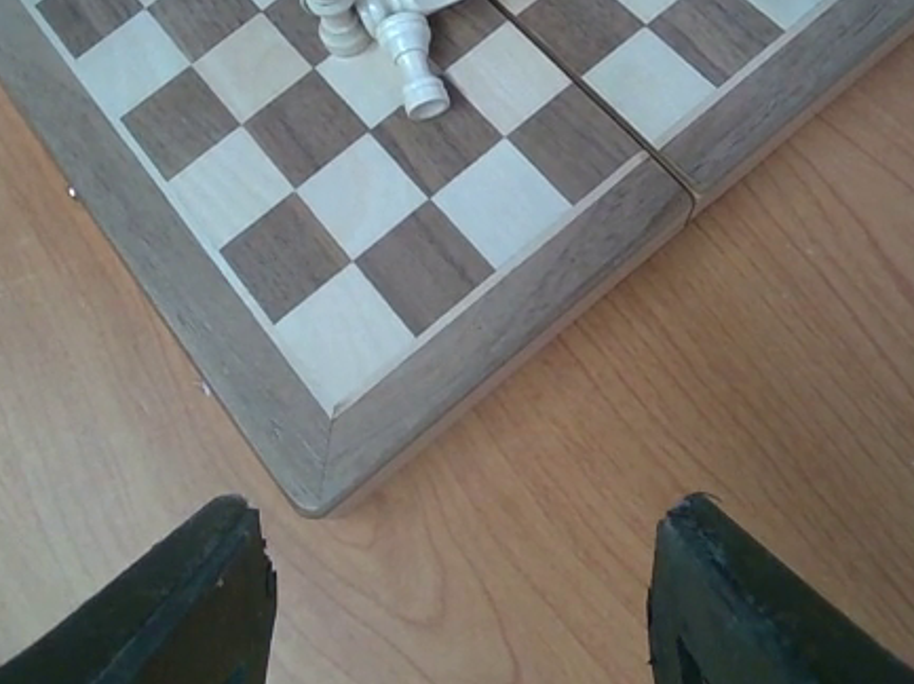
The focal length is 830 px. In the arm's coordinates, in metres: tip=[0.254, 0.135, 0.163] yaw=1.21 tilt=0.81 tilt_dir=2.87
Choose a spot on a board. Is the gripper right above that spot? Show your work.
Board: at (351, 260)
Where the gripper would land: (508, 550)
Offset right in the image ≈ -0.045 m
Offset up in the image ≈ 0.080 m
Image right, in the arm's axes = (cos(yaw), sin(yaw)) = (cos(1.21), sin(1.21)) = (0.353, 0.936)
Image up, in the arm's axes = (-sin(yaw), cos(yaw)) = (-0.936, 0.353)
Move = offset right × image right + offset up × image up = -0.045 × (0.353, 0.936) + 0.080 × (-0.936, 0.353) = (-0.091, -0.014) m
Goal = tip + move = (0.254, 0.135) + (-0.091, -0.014) = (0.163, 0.121) m
Distance to move = √((-0.091)² + (-0.014)²) = 0.092 m
Lined up (within 0.02 m)? 0.092 ≥ 0.02, so no
